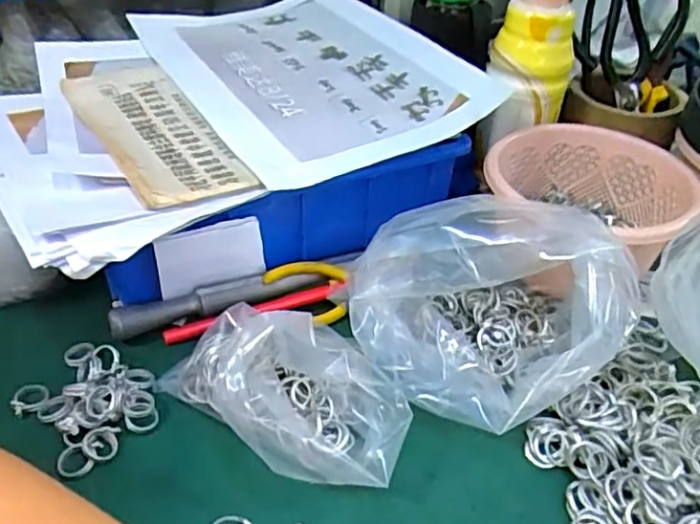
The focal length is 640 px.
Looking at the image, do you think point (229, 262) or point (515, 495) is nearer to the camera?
point (515, 495)

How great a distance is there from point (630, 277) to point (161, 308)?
0.990ft

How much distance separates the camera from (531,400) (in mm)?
367

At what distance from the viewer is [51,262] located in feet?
1.193

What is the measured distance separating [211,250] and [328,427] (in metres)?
0.152

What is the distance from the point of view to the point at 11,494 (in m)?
0.261

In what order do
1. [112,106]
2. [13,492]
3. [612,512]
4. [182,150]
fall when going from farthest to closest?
[112,106] → [182,150] → [612,512] → [13,492]

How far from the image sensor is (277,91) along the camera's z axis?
0.523 m

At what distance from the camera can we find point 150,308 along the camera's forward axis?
44.1 cm

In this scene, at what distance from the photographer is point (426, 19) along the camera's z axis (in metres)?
0.556

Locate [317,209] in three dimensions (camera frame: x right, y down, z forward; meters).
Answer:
(-0.024, -0.038, 0.463)

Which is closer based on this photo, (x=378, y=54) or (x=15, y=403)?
(x=15, y=403)

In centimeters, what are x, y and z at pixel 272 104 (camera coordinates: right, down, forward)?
(-6.1, -12.3, 50.0)

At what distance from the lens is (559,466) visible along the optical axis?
369 millimetres

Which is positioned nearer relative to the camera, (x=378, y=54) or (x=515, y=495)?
(x=515, y=495)

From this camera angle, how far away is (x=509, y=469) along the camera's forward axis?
1.231 feet

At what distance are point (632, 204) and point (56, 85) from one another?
473 millimetres

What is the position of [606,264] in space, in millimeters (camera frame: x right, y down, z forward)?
(144, 1, 360)

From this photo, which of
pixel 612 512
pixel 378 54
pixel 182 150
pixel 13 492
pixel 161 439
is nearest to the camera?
pixel 13 492

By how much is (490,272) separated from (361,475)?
0.139 m

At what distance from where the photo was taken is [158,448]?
376 millimetres

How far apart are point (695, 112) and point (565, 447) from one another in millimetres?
305

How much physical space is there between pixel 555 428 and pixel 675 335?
3.38 inches
